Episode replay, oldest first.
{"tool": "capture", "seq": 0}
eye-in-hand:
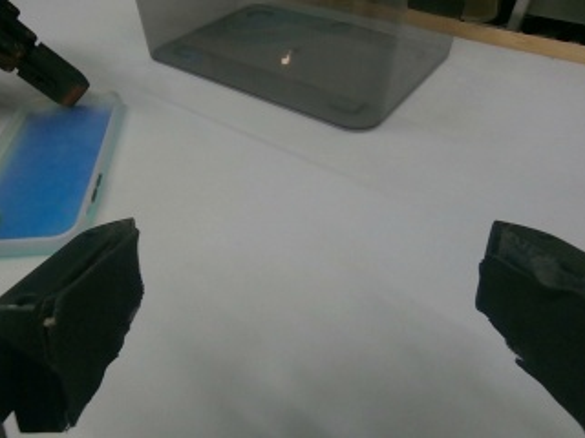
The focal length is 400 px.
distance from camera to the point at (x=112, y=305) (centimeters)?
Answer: 7.4 cm.
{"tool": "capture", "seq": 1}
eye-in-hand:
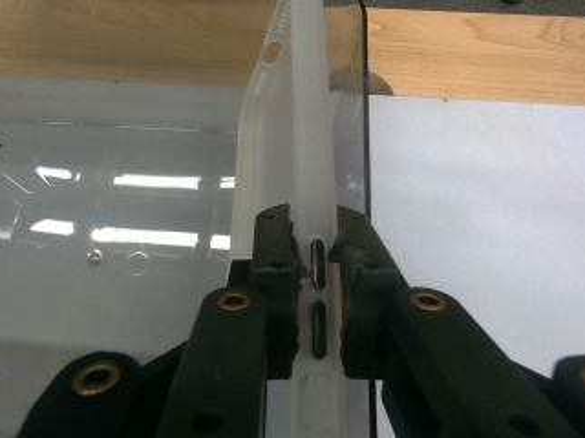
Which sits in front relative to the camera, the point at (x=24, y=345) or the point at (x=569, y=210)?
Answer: The point at (x=24, y=345).
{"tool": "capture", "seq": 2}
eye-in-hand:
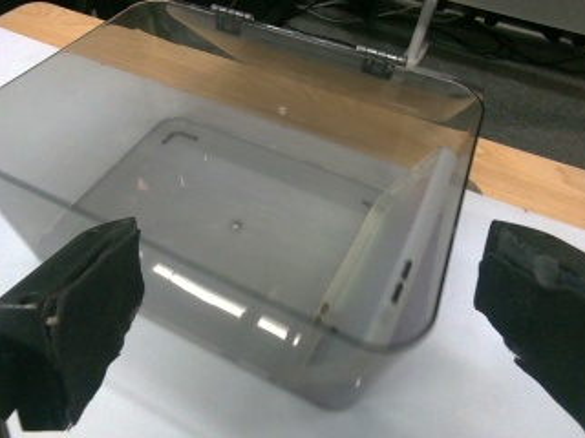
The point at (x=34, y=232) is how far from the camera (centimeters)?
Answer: 20.3 cm.
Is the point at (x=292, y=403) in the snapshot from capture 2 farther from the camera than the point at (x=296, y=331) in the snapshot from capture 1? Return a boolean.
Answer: True
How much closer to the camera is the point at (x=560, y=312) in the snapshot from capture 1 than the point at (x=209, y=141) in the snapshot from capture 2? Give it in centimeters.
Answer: 12.5 cm.
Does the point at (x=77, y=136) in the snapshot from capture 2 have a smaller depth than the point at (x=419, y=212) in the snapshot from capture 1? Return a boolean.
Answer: False
